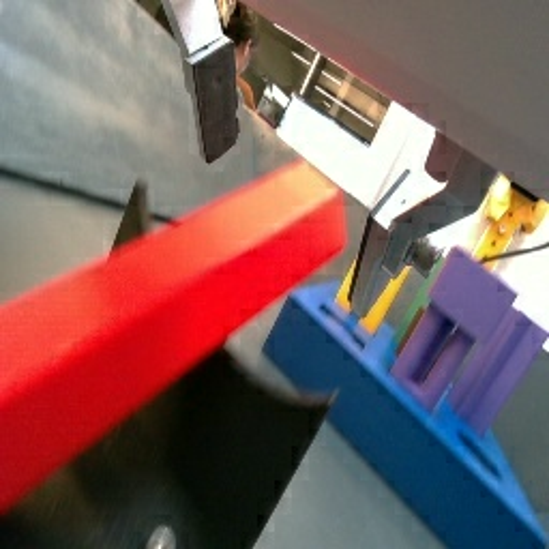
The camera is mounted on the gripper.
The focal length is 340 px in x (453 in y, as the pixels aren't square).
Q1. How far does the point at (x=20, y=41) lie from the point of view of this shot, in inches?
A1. I'd estimate 10.9in.

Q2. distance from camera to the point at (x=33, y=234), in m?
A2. Around 0.224m.

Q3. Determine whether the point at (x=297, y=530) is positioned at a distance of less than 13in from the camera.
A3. yes

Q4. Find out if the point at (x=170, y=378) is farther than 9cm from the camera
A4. yes

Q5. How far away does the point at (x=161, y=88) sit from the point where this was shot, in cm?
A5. It's 42.6cm away.

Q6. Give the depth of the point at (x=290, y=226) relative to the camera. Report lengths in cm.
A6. The point at (x=290, y=226) sits about 13.2cm away.

